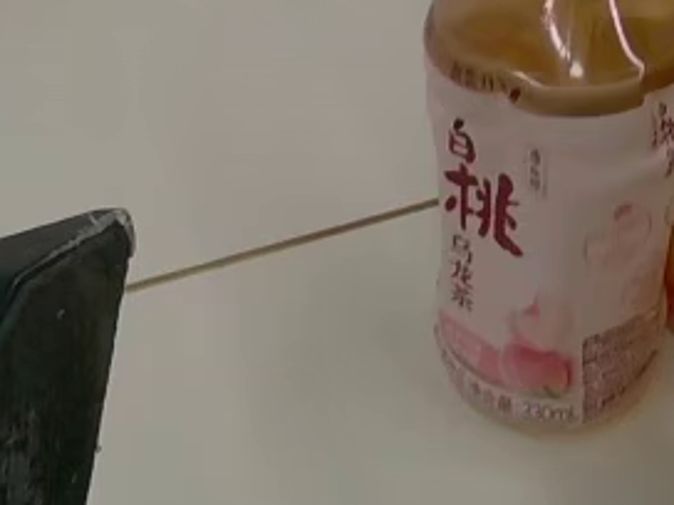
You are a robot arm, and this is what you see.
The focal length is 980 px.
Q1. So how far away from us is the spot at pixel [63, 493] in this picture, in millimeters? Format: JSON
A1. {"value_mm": 83}

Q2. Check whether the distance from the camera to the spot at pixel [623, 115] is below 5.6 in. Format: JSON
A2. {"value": false}

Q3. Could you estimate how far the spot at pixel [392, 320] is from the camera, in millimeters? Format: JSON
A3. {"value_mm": 290}

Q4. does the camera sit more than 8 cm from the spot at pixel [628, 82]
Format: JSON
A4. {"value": true}

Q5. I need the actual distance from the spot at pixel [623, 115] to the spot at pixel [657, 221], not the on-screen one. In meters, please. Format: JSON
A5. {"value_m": 0.036}

